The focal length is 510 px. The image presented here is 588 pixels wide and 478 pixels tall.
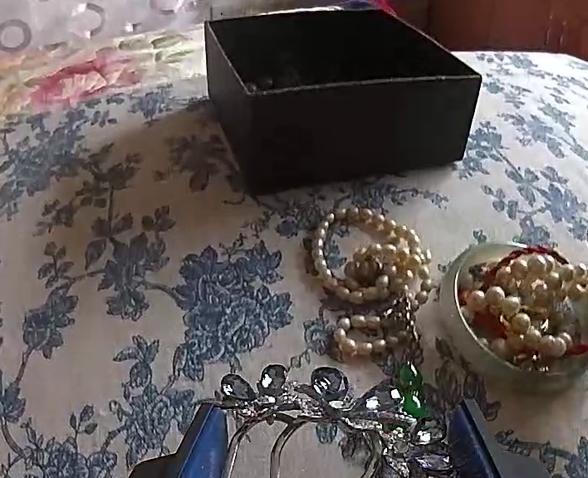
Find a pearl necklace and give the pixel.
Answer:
(369, 267)

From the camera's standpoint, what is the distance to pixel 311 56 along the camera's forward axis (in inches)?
13.45

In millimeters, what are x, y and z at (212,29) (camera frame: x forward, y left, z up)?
(311, 55, 137)

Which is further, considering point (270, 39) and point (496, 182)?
point (270, 39)

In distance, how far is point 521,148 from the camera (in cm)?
30.7

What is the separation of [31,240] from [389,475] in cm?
20.1

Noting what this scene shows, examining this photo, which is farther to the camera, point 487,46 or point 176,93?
point 487,46

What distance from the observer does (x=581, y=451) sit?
5.95 inches

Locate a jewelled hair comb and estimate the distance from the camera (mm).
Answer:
(330, 404), 123 mm

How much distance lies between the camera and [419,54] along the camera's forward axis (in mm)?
305

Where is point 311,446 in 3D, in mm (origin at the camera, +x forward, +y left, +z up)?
(158, -5, -68)

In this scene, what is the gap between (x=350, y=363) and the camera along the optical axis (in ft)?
0.602

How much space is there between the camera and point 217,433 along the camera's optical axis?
0.363 feet

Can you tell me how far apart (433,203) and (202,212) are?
11.8cm

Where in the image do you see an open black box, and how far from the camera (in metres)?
[340, 94], 0.234 metres

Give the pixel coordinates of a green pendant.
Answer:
[411,385]

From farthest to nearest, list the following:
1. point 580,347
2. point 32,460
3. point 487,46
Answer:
point 487,46 > point 580,347 > point 32,460

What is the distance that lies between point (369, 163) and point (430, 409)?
0.142 m

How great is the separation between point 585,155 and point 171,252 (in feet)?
0.908

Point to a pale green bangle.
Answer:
(532, 314)

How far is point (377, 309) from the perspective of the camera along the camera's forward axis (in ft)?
0.660

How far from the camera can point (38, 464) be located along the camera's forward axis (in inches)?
5.83
